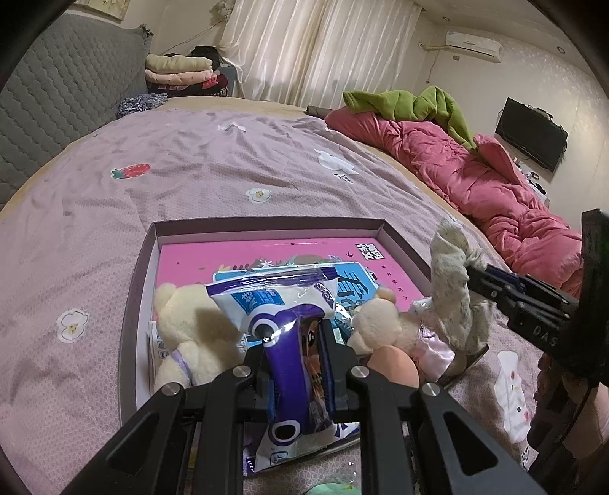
Q: Tell me if the surface at (387, 107) is beyond 55 in from the camera. Yes or no?
A: No.
Q: Tell me if the surface at (319, 109) is beyond 20 in from the camera. Yes or no?
A: Yes.
Q: Tell me if the surface at (284, 206) is beyond 20 in from the camera. Yes or no?
A: No.
Q: Tell me if the surface at (338, 205) is beyond 22 in from the camera. Yes or no?
A: No.
Q: Tell me if the surface at (469, 264) is beyond 10 in from the camera. Yes or no?
A: No.
